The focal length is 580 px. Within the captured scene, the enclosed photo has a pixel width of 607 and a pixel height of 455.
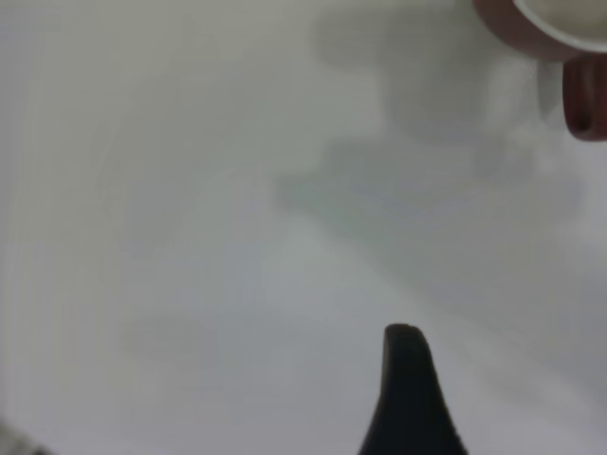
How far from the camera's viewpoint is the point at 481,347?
0.341m

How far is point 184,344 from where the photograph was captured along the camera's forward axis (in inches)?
14.70

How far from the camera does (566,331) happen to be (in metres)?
0.329

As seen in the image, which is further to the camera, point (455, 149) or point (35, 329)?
point (35, 329)

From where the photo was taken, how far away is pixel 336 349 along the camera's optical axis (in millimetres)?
357

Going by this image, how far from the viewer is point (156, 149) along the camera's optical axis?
0.334m

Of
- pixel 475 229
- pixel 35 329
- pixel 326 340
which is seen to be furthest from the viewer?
pixel 35 329

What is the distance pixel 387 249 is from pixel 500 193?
68 millimetres

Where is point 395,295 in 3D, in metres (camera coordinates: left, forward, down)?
(-0.050, 0.338, 0.036)

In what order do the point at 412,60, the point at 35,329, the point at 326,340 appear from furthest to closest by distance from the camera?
the point at 35,329 > the point at 326,340 > the point at 412,60

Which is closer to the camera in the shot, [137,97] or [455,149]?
[455,149]

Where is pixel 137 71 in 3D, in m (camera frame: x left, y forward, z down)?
(0.095, 0.322, -0.090)

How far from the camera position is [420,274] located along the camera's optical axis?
0.332m

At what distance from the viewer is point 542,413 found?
1.144 ft

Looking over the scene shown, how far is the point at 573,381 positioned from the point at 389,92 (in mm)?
197

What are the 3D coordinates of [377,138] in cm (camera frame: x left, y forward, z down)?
(-3.6, 31.1, -5.1)

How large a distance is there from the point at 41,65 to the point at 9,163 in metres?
0.064

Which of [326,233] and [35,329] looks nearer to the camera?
[326,233]

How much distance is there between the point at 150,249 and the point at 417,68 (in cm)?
18.8

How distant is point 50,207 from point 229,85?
13.8 cm

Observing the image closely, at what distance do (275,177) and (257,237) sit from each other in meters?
0.038

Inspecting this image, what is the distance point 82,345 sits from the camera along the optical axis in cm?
38.7

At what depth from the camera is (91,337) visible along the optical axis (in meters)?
0.383
